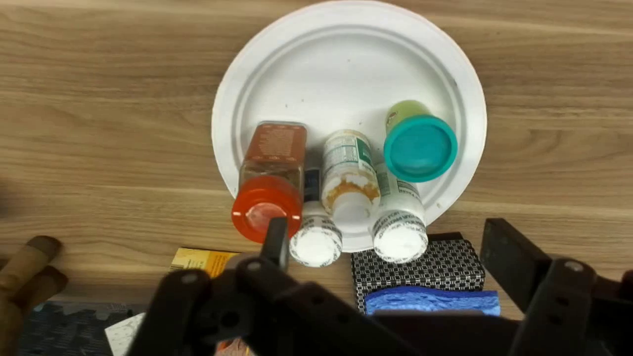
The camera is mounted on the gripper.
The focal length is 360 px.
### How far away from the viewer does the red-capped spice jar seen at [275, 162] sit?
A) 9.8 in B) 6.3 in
A) 9.8 in

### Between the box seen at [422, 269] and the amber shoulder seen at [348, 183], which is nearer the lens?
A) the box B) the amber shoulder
B) the amber shoulder

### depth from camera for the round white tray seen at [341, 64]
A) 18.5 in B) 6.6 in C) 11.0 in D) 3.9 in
C) 11.0 in

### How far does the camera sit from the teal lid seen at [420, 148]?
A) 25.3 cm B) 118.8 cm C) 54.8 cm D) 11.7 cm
A) 25.3 cm

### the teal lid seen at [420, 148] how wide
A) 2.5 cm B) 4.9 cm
B) 4.9 cm

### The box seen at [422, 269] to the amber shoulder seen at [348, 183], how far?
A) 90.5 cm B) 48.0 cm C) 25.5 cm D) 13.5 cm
D) 13.5 cm

